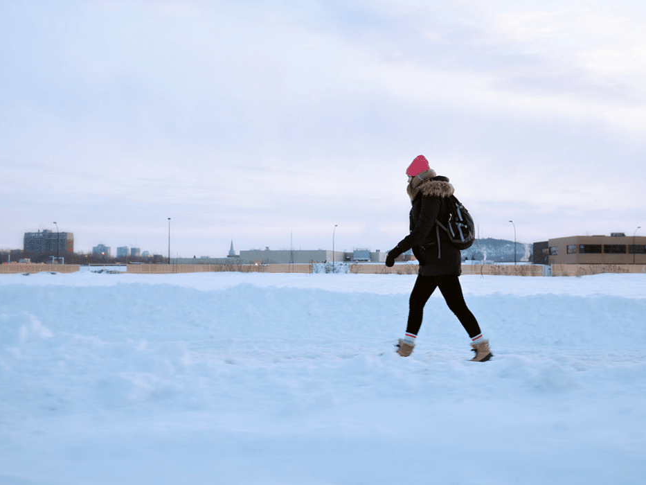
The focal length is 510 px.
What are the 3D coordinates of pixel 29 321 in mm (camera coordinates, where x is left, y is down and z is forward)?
(3571, 957, 6284)

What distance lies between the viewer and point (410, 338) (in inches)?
208

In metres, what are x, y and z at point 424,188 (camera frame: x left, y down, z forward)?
(-1.08, -0.58, 5.38)

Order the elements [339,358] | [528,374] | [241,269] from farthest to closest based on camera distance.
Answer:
[241,269]
[339,358]
[528,374]

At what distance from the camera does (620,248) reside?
77528 mm

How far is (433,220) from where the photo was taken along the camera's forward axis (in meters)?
5.18

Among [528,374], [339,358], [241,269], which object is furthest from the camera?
[241,269]

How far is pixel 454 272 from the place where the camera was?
516 centimetres

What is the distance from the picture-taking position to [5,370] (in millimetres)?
4550

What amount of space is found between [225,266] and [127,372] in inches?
1921

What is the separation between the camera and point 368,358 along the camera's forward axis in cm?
465

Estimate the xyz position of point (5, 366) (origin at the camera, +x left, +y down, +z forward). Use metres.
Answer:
(2.85, 1.11, 4.64)

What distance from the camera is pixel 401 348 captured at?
5268 mm

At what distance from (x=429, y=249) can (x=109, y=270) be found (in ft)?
179

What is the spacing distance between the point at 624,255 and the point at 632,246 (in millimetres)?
1946

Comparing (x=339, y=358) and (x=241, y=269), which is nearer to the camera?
(x=339, y=358)

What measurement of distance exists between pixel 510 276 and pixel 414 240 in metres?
36.7

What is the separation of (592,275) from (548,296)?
30772 mm

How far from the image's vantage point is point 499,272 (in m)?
42.9

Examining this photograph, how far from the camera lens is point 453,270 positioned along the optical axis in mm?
5155

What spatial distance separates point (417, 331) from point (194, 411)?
8.68 feet

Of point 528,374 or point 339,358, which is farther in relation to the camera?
point 339,358
